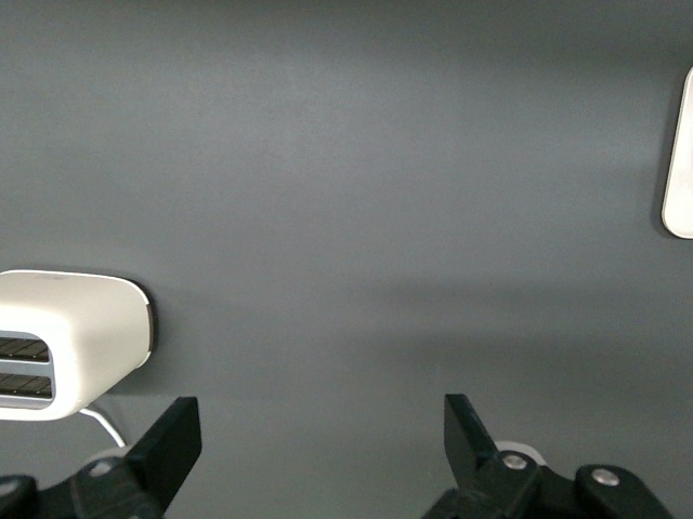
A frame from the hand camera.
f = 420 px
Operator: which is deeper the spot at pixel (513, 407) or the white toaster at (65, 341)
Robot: spot at pixel (513, 407)
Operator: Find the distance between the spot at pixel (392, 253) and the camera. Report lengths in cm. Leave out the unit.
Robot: 56
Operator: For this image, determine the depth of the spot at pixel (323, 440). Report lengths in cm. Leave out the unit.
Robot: 61
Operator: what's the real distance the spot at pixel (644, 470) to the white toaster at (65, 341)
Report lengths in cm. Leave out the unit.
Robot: 77
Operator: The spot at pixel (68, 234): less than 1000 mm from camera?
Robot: yes
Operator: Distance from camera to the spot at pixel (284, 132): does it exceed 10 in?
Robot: yes
